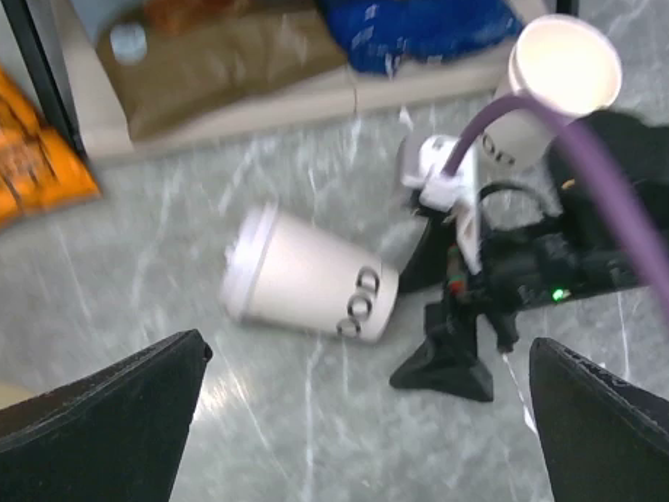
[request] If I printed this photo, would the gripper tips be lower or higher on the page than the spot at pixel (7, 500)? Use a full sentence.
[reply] The gripper tips are higher in the photo.
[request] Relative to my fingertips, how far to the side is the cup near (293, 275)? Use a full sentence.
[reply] For the fingers to line up with the cup near (293, 275), the hand should shift 6.1 cm to the left.
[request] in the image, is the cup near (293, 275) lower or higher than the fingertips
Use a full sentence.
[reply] In the image, the cup near (293, 275) appears higher than the fingertips.
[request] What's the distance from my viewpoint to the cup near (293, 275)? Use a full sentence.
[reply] From the viewpoint of this photo, the cup near (293, 275) is 39.6 cm away.
